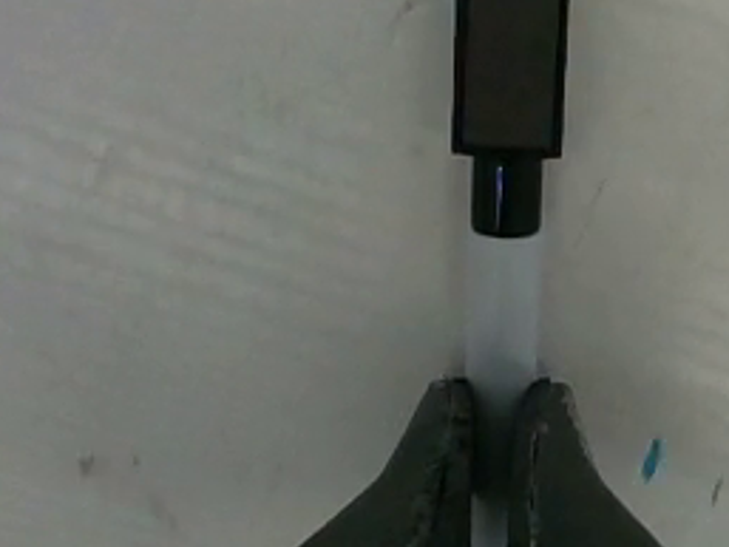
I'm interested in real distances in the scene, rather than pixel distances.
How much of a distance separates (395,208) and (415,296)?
12 millimetres

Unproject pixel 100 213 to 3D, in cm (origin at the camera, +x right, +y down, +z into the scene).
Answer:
(-3.3, -0.8, 15.2)

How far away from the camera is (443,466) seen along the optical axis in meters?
0.114

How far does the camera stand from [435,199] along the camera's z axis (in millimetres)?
144

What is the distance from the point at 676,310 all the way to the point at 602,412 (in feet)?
0.058

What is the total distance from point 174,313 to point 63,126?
1.10 inches

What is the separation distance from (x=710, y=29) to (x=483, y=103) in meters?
0.031

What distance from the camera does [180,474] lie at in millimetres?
162

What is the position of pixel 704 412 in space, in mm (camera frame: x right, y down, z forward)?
(47, 19, 148)

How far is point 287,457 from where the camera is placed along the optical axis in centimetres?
15.9

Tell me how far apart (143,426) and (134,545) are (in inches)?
0.74

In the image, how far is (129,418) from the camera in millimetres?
161

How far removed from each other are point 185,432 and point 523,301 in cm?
5.1

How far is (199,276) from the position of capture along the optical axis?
0.153 meters

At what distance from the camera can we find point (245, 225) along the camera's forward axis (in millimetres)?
149

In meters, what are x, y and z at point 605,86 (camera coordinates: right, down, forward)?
(0.030, -0.024, 0.136)

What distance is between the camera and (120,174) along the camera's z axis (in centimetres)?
15.0

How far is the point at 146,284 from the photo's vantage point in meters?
0.154
